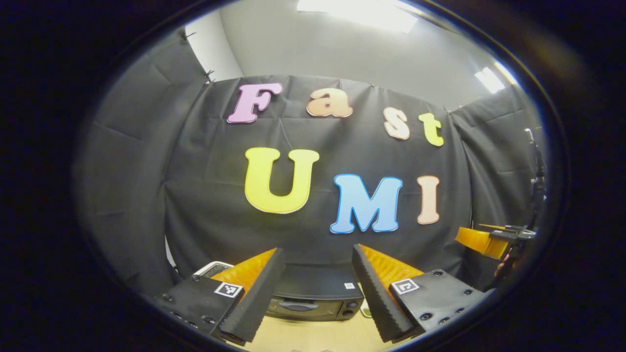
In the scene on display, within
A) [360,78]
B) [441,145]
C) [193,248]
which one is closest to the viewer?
[193,248]

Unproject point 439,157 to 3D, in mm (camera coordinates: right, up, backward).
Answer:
(830, 166, -771)

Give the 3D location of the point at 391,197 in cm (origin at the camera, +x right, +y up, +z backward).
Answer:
(39.8, -10.7, -72.6)

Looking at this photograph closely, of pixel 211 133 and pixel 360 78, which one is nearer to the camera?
pixel 211 133

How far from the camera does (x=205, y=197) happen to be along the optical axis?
26.70 inches

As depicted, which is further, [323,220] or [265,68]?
[265,68]

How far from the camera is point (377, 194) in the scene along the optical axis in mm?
723

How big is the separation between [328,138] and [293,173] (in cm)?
26.3

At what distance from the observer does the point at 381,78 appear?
159.7cm

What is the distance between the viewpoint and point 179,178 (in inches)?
26.19

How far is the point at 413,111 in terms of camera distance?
0.81 metres

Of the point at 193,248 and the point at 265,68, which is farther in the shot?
the point at 265,68

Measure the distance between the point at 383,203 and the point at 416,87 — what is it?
214.0 centimetres

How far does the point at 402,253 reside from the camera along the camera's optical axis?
0.70 meters

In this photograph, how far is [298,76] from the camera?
32.63 inches

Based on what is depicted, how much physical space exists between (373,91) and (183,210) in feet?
4.72

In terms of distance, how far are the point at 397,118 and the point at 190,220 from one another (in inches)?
54.88

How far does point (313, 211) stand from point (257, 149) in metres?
0.43

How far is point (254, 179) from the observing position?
0.70 m

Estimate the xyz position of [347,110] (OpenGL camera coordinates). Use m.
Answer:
(0.191, 0.445, -0.793)

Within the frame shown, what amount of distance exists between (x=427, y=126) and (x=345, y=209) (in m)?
0.85

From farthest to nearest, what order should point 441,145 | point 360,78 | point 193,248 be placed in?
1. point 360,78
2. point 441,145
3. point 193,248

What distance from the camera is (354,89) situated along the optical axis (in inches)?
32.36
